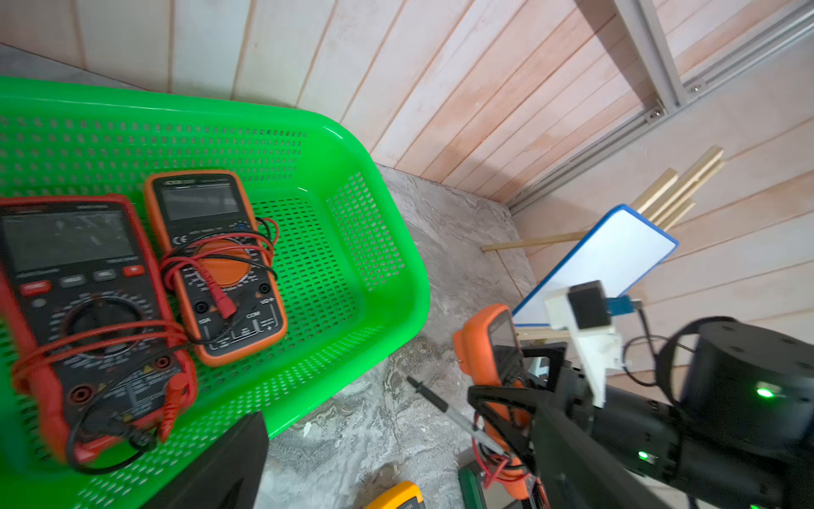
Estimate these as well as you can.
- Should the robot shift its gripper right or left to make more space between the gripper and the red multimeter located at 88,309?
- Right
- Tell me: which way should the gripper move sideways to avoid the orange multimeter located at 215,264, left or right?
- Right
